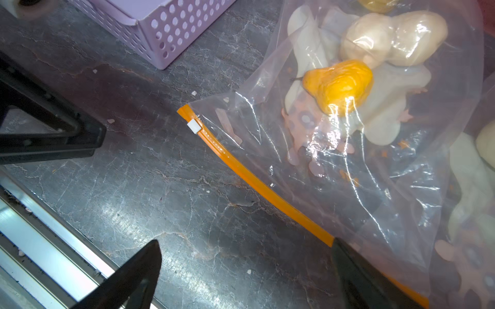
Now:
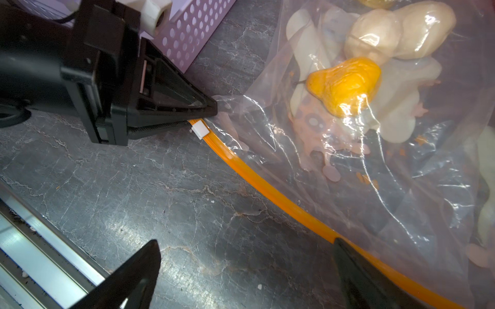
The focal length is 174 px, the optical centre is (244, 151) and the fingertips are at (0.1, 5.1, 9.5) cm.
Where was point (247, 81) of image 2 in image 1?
[246, 75]
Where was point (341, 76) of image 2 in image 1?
[335, 77]
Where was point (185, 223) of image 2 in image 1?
[181, 211]
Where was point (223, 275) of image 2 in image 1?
[215, 260]
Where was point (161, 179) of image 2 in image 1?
[158, 167]
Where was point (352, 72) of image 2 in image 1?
[345, 74]
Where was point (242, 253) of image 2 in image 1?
[234, 240]
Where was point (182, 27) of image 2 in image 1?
[175, 12]
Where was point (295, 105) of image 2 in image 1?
[289, 101]
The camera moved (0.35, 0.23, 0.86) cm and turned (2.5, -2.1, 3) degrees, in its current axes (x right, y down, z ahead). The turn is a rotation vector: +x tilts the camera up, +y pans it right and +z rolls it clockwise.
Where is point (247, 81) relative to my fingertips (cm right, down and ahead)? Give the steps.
In image 1: (246, 75)
Lens distortion: small
Corrected for the turn = (246, 75) rotated by (-2.5, 2.1, -3) degrees = (249, 84)
Shift in y = 84 − 81 = 3 px, too small to triangulate
Estimated depth ≈ 27.1 cm
Right of the camera ≈ 0.4 cm
Down from the camera ≈ -10.3 cm
From the fingertips = (right, down, depth) − fingertips = (0.4, -10.3, 27.1) − (0.1, 5.1, 9.5) = (0.3, -15.4, 17.6) cm
If I closed now, would that point be between the fingertips? no
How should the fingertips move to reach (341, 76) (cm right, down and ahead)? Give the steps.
In image 1: (335, 77)
Lens distortion: small
Corrected for the turn = (335, 77) rotated by (-2.5, 2.1, -3) degrees = (338, 80)
Shift in y = 80 − 76 = 4 px, too small to triangulate
Estimated depth ≈ 20.4 cm
Right of the camera ≈ 11.4 cm
Down from the camera ≈ -8.3 cm
From the fingertips = (right, down, depth) − fingertips = (11.4, -8.3, 20.4) − (0.1, 5.1, 9.5) = (11.3, -13.4, 10.9) cm
If I closed now, would that point be between the fingertips? no
